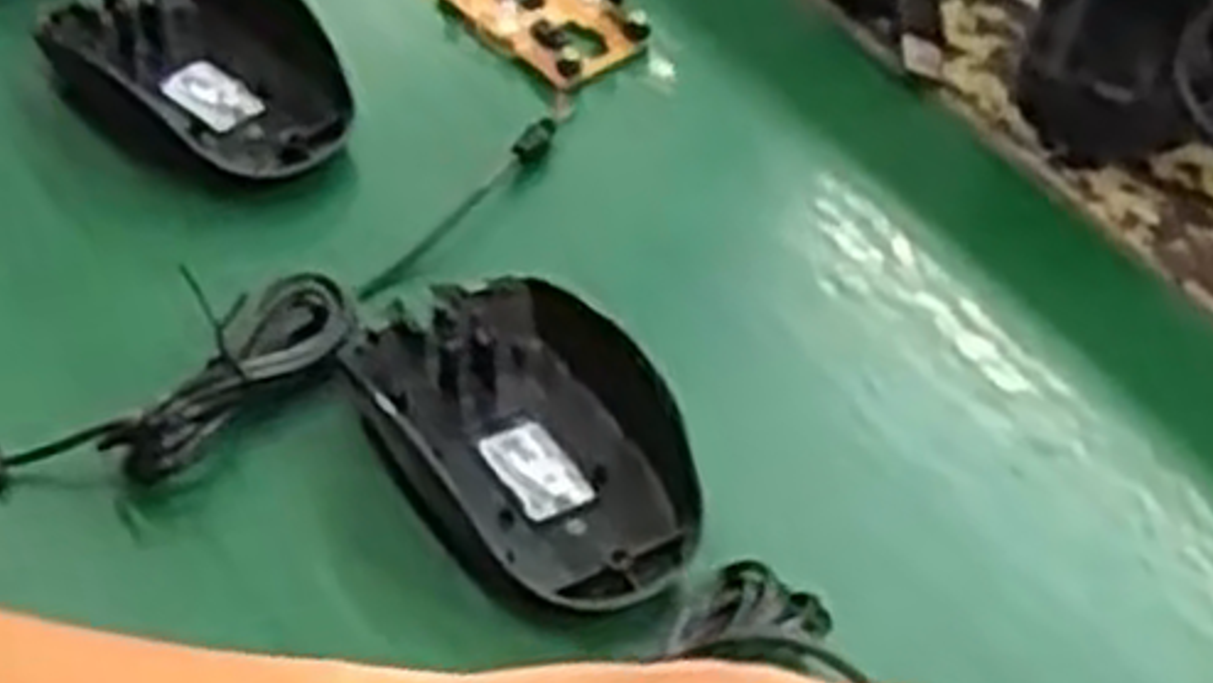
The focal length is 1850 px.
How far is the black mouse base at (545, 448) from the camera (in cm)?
44.0
